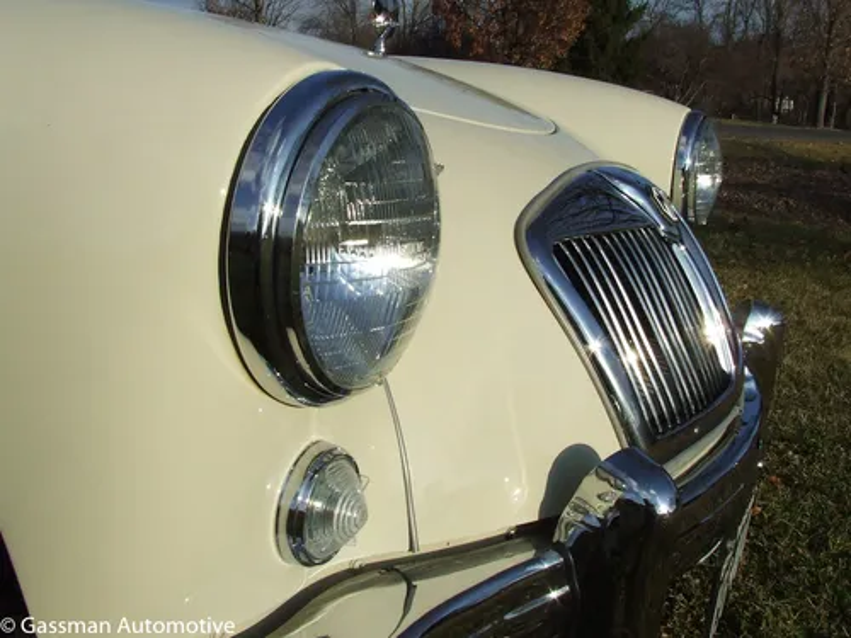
Prompt: Estimate the camera's range to the chrome grille surround at (635, 303). No need to be exact.
Response: Depth: 1.7 m.

